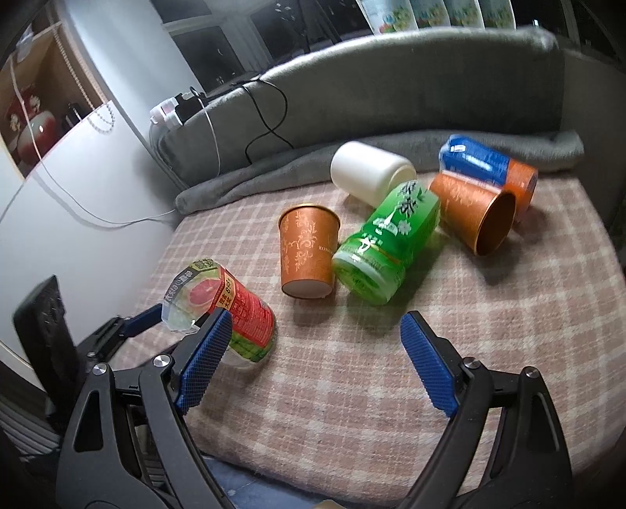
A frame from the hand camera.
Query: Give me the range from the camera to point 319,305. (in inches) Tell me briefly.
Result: Seen from the camera, point 319,305 lies at a depth of 10.0 inches.
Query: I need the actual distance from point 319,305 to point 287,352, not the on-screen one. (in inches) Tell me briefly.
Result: Straight-line distance, point 319,305 to point 287,352: 2.4 inches.
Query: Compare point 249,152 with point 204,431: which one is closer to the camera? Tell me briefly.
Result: Between point 249,152 and point 204,431, the lens is nearest to point 204,431.
